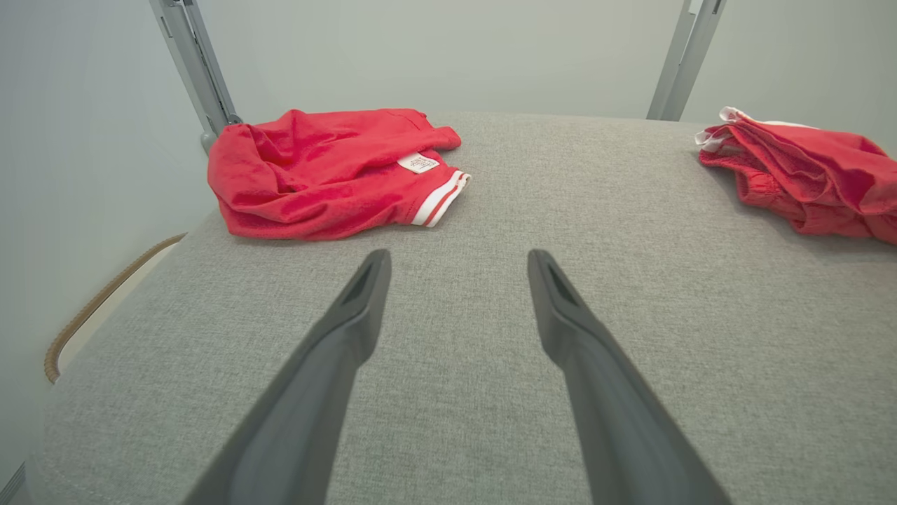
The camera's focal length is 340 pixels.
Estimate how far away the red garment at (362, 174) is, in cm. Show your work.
Real span ≈ 19.9 cm
Edge pixels: (208, 176), (467, 174)
Span in the image = √((467 - 208)² + (176 - 174)²) = 259 px
Distance = focal length · real span / span in the image = 340 · 19.9 / 259 = 26.1 cm
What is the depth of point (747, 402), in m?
0.171
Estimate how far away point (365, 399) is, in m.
0.179
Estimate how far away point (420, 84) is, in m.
0.749
